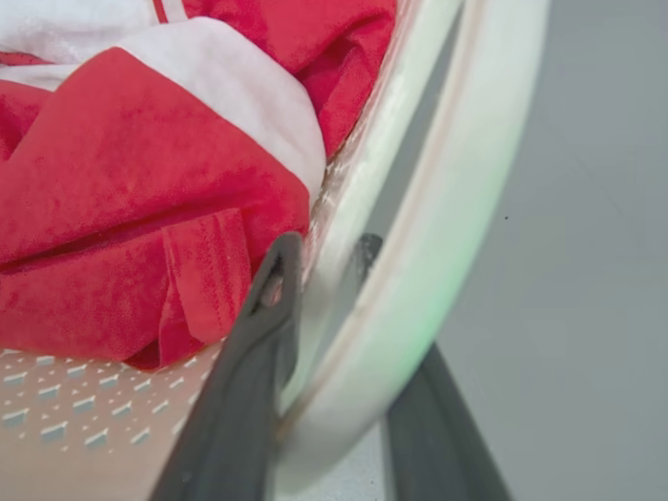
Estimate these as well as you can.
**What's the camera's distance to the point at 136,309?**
17.3 centimeters

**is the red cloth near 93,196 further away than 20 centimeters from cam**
no

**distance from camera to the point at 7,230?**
16.2 centimeters

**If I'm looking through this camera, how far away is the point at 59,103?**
16.5 centimeters

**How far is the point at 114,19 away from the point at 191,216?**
9.6 centimeters

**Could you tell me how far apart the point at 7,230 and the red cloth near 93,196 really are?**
3.1 centimeters

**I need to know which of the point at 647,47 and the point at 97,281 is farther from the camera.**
the point at 647,47

